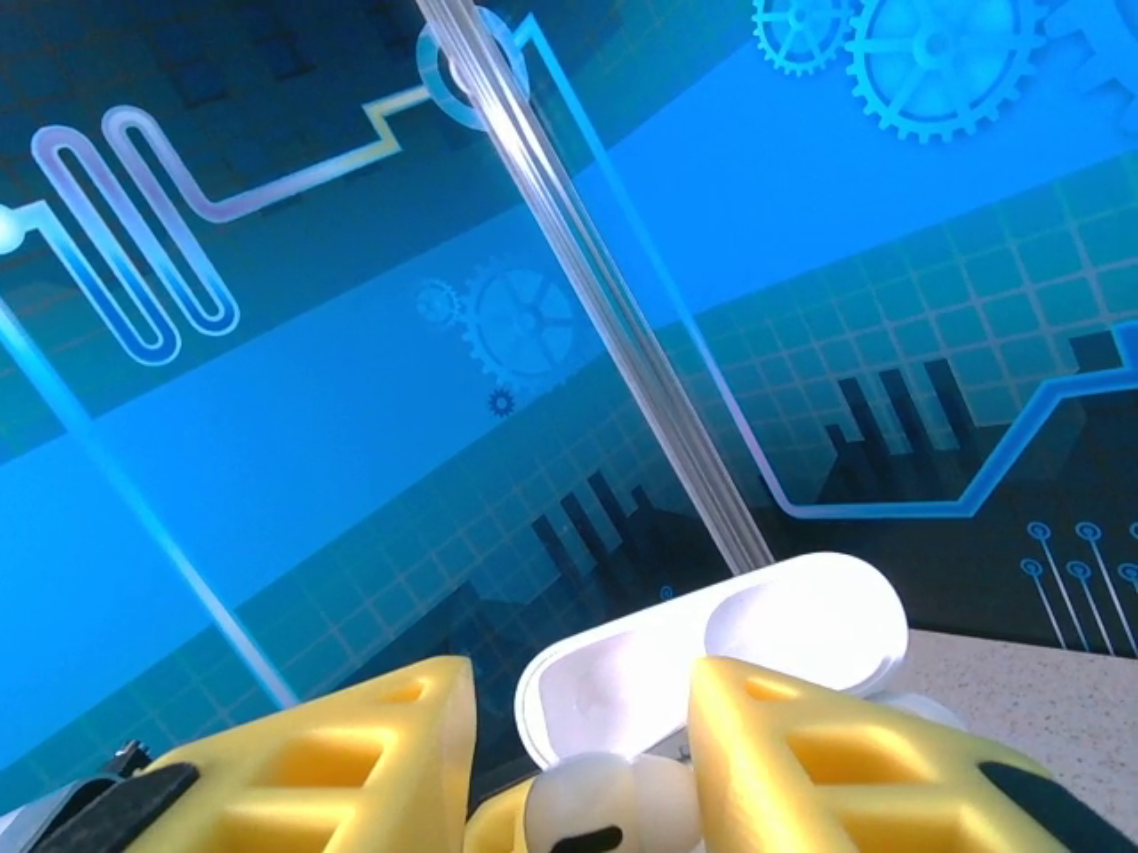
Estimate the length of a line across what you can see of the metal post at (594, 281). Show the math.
True span: about 5.6 cm
Edge pixels: (574, 292), (618, 268)
Span in the image = sqrt((618 - 574)^2 + (292 - 268)^2) = 50 px
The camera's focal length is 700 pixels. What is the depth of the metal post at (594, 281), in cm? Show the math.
Distance = focal length * true span / span in the image = 700 * 5.6 / 50 = 78.4 cm
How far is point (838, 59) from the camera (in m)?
0.507
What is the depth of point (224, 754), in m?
0.066
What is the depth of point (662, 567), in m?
0.825
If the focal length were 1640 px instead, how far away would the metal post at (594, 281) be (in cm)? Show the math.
Distance = focal length * true span / span in the image = 1640 * 5.6 / 50 = 183.7 cm
